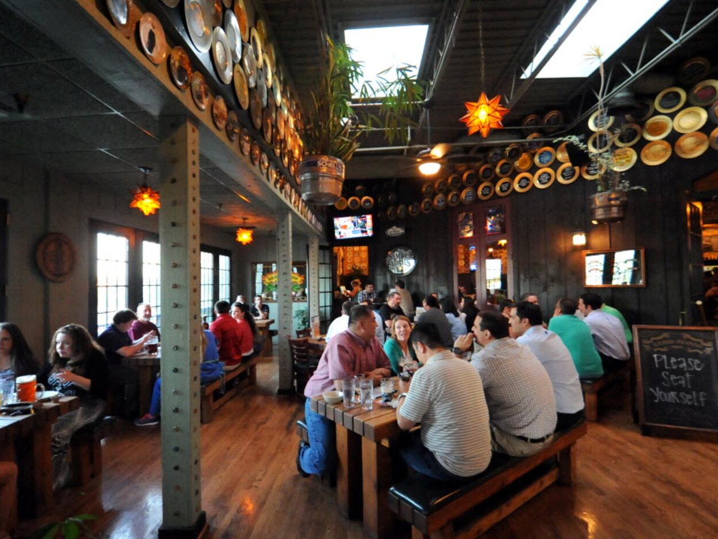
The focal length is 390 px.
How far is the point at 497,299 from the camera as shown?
7.88 metres

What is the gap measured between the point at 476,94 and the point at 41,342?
6941mm

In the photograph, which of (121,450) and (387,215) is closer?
(121,450)

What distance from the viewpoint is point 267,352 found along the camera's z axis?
881 cm

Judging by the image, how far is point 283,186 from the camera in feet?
16.6

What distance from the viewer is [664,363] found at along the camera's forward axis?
3969 mm

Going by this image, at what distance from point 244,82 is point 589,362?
4513mm

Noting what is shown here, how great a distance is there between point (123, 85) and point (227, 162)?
4.47ft

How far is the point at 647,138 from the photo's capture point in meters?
6.10

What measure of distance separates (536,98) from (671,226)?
9.43 feet

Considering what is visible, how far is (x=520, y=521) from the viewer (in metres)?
2.63

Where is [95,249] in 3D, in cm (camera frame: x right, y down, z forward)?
(-370, -29, 529)

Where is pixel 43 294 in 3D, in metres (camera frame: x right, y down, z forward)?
(-3.74, 0.29, 4.45)

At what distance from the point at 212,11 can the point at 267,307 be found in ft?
26.3

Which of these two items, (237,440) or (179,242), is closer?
(179,242)

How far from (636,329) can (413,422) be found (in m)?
3.18

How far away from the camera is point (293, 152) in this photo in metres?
5.39

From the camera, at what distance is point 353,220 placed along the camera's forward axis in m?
10.6

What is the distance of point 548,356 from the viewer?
315 centimetres

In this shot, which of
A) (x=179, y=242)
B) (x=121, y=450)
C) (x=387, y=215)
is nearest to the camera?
(x=179, y=242)

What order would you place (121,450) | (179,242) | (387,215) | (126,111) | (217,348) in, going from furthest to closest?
(387,215) > (217,348) > (121,450) > (126,111) > (179,242)

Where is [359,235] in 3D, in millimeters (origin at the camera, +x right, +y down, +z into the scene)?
(-5, -931, 10638)

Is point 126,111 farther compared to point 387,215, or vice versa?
point 387,215
